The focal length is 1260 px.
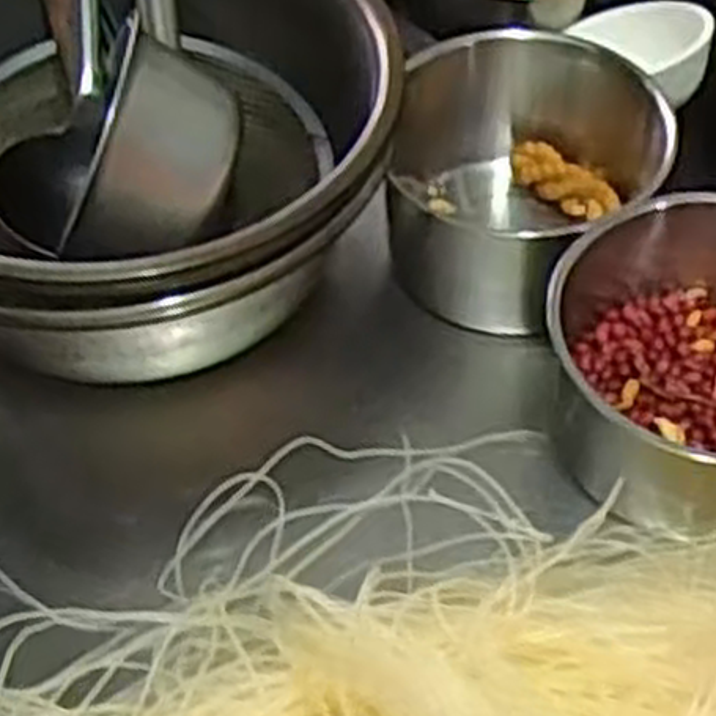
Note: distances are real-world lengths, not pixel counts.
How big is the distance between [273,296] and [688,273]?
0.810 ft

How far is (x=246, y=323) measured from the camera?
0.684 metres

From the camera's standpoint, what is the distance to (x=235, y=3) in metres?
0.805

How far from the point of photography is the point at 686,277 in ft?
2.435

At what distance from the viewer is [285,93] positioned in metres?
0.788

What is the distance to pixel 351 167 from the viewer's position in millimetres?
669

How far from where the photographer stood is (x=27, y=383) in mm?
728

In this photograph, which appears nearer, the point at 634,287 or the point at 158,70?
the point at 158,70

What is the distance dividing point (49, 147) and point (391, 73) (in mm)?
207

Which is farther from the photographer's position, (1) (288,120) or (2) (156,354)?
(1) (288,120)

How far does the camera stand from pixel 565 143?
0.831 metres

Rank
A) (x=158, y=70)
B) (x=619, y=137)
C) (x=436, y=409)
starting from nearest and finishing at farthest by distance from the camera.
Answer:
1. (x=158, y=70)
2. (x=436, y=409)
3. (x=619, y=137)

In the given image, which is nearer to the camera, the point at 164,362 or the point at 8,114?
the point at 164,362

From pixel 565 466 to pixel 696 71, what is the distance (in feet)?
0.876

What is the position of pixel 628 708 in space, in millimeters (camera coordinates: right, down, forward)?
(106, 137, 488)

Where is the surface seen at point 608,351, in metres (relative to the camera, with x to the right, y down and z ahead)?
(0.142, -0.003, 0.717)

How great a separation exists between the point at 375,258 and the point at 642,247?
16.2 centimetres

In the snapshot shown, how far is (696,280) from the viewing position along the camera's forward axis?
742mm

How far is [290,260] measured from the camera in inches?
25.67

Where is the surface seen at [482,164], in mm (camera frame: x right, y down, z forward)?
(81, -126, 832)

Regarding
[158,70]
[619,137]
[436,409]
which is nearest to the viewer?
[158,70]

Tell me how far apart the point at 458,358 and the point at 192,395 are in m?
0.160

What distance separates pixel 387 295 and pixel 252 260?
0.159 meters
